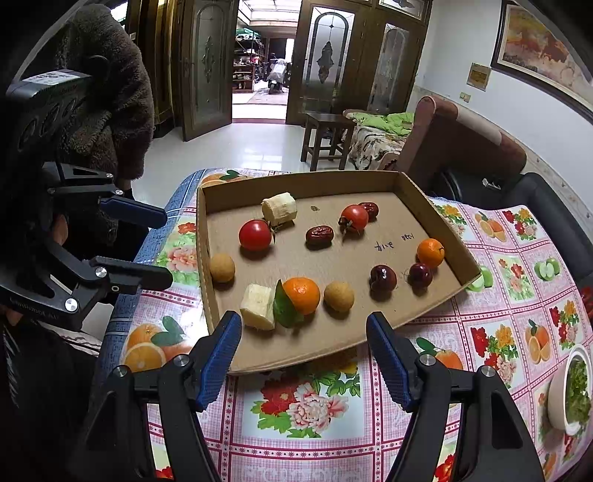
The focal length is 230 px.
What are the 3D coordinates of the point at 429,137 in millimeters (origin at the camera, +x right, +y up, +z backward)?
(700, 652, -1000)

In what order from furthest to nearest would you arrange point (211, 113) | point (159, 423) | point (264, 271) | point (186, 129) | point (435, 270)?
1. point (211, 113)
2. point (186, 129)
3. point (435, 270)
4. point (264, 271)
5. point (159, 423)

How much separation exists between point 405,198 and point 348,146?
170.7cm

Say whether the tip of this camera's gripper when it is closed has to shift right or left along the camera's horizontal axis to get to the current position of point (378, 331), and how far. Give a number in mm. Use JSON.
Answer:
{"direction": "right", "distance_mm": 32}

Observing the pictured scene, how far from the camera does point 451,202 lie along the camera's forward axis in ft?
1.214

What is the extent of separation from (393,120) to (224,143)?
5.846 feet

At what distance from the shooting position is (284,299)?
16.9 centimetres

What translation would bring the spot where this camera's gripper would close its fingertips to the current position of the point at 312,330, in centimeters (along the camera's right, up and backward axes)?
(0.7, -2.9, -6.2)

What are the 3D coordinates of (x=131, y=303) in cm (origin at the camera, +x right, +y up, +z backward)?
(-17.0, -4.7, -17.5)

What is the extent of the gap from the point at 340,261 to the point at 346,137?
6.001ft

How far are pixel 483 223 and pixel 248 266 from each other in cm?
42.9

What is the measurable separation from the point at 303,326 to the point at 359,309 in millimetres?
57

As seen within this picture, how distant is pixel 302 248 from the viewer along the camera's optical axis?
24.5 cm

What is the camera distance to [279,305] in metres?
0.173

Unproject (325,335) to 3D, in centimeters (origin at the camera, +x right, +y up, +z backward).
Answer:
(2.0, -7.0, -19.0)

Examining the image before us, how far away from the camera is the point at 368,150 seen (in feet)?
5.412

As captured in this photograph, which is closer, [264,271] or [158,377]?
[158,377]

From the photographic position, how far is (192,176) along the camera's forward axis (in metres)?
0.321

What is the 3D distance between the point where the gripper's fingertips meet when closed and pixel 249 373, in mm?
54

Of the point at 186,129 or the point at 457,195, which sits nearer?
the point at 457,195

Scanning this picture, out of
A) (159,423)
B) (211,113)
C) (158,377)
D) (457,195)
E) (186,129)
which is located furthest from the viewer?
(211,113)

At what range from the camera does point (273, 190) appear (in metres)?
0.278

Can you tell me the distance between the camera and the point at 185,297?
0.192 metres

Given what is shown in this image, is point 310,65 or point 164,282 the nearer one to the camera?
point 164,282

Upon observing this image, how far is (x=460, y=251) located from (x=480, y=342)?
0.392 ft

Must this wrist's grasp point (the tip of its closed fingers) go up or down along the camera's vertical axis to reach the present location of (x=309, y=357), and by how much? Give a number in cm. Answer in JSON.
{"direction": "down", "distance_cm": 3.4}

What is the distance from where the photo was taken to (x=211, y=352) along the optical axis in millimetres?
80
